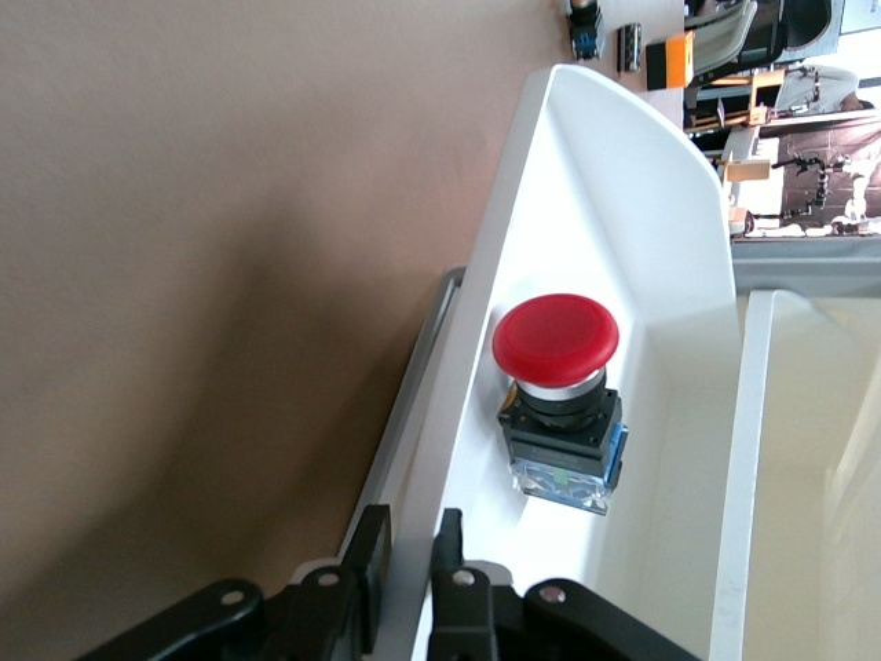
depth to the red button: 7 inches
